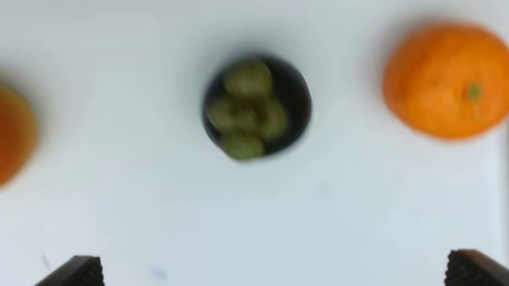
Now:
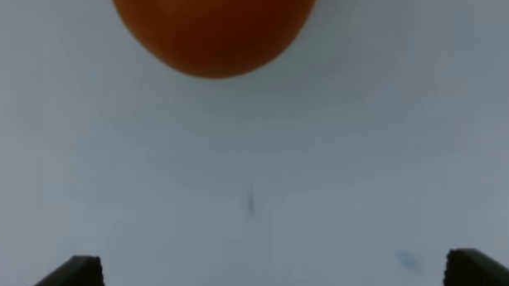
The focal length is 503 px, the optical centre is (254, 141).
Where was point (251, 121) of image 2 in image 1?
[40, 207]
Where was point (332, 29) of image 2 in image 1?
[73, 141]
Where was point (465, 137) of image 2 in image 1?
[180, 188]
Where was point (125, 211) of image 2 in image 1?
out of view
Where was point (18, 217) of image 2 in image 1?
out of view
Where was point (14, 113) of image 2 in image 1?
out of view
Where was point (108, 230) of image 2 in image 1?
out of view
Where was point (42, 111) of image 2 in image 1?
out of view
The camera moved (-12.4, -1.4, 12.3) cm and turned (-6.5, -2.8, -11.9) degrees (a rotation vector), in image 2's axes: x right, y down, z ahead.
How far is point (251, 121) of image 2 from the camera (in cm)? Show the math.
Match in image 1: (40, 207)
Lens distortion: small
Without the rotation = (40, 207) rotated by (6.5, 2.8, 11.9) degrees = (66, 107)
Shift in x = 66 - 251 = -185 px
Pixels from centre = 66 - 254 = -188 px
Depth = (focal length * move right - pixels from centre * move ahead) / shift = (503 * (-12.4) - (-188) * 12.3) / (-185) = (-6237.2 - (-2312.4)) / (-185) = -3924.8 / (-185) = 21.2 cm
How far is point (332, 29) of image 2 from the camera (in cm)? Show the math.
Match in image 1: (73, 141)
Lens distortion: small
Without the rotation = (73, 141) rotated by (6.5, 2.8, 11.9) degrees = (108, 50)
Shift in x = 108 - 332 = -224 px
Pixels from centre = 108 - 254 = -146 px
Depth = (focal length * move right - pixels from centre * move ahead) / shift = (503 * (-12.4) - (-146) * 12.3) / (-224) = (-6237.2 - (-1795.8)) / (-224) = -4441.4 / (-224) = 19.8 cm
